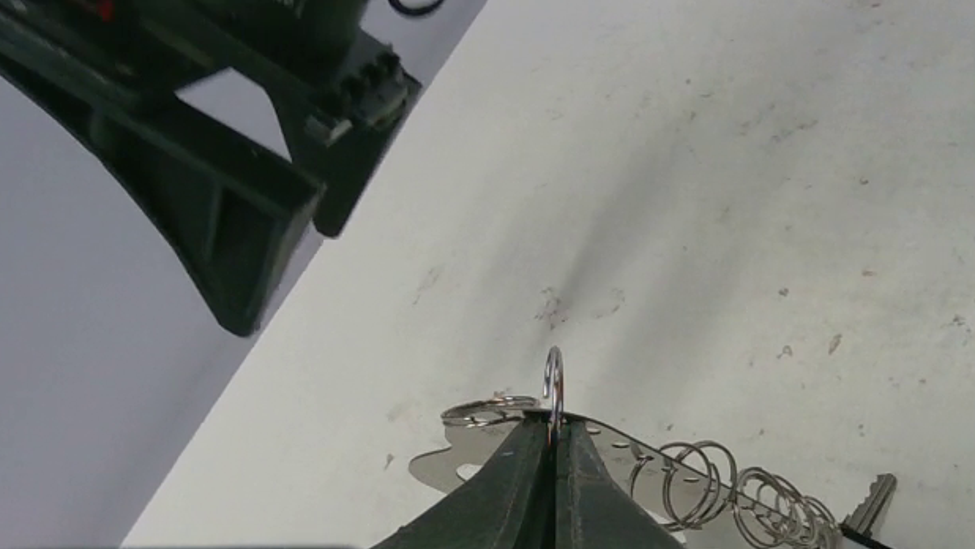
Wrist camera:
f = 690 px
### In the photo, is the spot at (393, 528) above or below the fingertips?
Below.

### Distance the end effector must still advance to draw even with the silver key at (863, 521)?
4.6 centimetres.

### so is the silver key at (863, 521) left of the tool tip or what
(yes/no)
No.

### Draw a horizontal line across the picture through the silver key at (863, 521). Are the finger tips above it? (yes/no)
Yes.

